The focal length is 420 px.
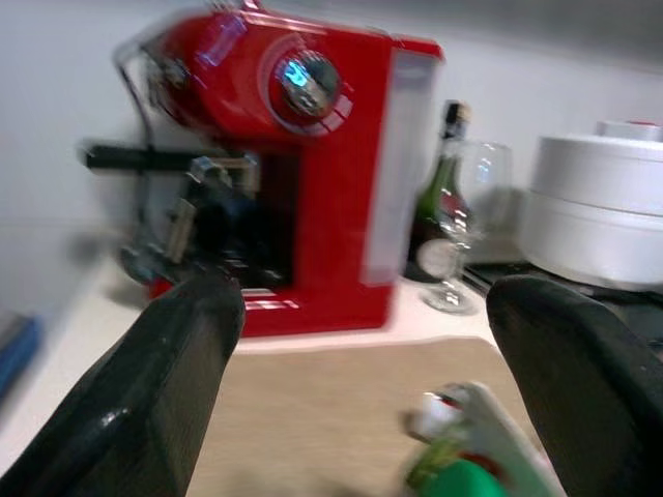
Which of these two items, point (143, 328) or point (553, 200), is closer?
point (143, 328)

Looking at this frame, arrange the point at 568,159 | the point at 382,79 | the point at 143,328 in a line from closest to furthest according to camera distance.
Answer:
the point at 143,328
the point at 382,79
the point at 568,159

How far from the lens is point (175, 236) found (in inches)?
14.20

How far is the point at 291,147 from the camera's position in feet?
1.158

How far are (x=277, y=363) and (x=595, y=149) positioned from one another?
41.8cm

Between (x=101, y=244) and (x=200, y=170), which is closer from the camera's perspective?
(x=200, y=170)

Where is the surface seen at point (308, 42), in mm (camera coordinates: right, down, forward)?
(-21, -155, 318)

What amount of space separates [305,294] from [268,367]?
78 mm

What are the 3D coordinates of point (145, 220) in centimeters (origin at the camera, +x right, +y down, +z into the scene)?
(-17.4, -2.5, 38.5)

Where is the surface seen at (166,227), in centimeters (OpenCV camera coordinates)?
(-14.6, -1.7, 36.4)

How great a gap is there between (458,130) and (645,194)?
0.724 feet

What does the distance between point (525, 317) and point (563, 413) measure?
0.061 ft

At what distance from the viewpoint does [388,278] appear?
0.421 meters

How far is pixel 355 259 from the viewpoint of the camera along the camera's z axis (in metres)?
0.395

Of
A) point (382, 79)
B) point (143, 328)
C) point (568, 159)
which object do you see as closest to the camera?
point (143, 328)

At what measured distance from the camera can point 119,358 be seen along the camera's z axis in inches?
2.43

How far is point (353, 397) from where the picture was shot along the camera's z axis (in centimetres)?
31.9

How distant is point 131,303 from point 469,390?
320mm

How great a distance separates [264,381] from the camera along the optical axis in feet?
1.053

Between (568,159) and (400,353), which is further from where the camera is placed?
(568,159)

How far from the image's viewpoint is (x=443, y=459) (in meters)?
0.246

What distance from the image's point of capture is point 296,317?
1.299 feet

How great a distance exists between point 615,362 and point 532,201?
0.532m
